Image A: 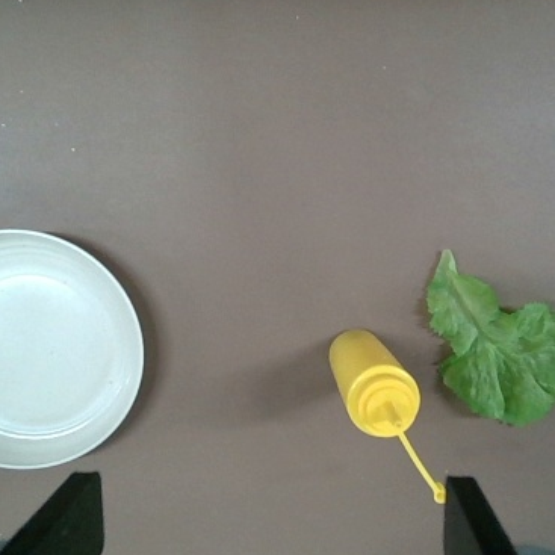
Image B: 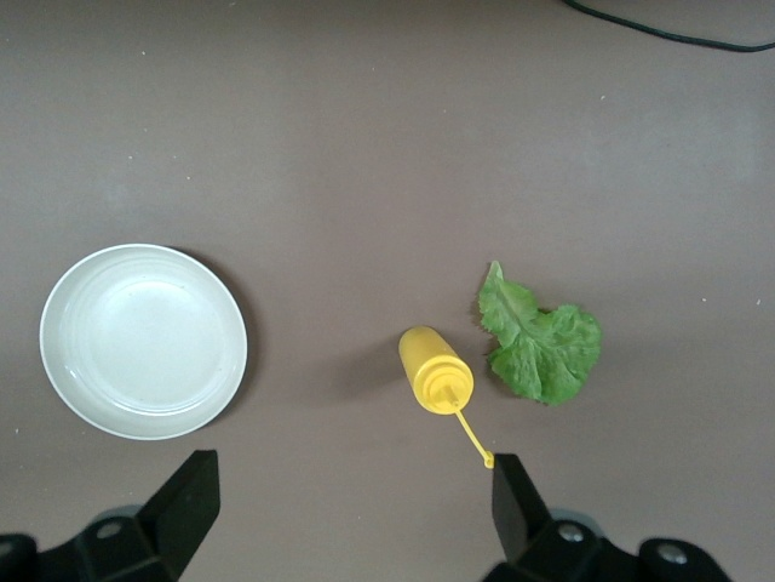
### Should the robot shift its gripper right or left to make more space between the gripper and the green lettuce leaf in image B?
Left

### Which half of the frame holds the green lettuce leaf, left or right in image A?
Right

